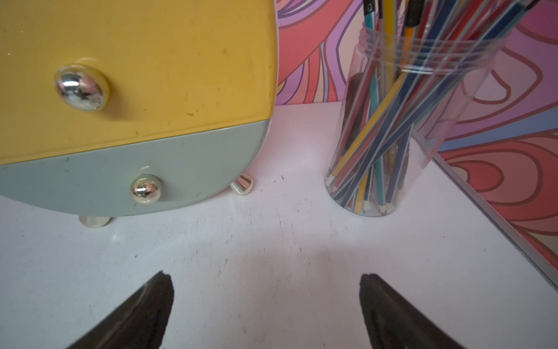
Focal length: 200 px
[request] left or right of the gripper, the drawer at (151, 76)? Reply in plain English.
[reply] For alignment with the drawer at (151, 76), the direction of travel is left.
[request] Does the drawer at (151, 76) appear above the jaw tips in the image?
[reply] Yes.
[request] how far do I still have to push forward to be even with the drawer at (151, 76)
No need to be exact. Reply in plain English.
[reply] The gripper's remaining advance to be level with the drawer at (151, 76) is 3 inches.
